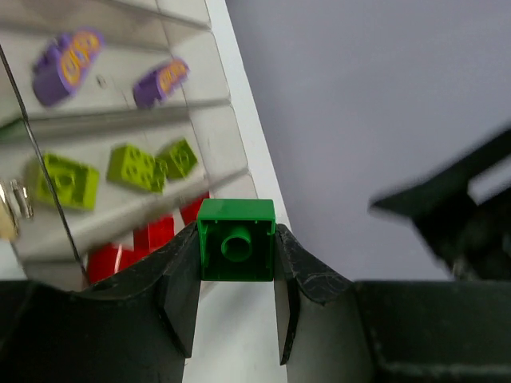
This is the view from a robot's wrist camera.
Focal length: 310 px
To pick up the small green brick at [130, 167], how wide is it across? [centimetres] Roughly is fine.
4 cm.
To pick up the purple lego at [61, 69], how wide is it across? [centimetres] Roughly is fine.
3 cm.
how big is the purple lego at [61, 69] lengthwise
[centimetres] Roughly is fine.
6 cm.
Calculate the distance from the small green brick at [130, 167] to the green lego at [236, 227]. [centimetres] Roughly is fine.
16 cm.
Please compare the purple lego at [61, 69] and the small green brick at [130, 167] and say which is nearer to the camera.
The purple lego.
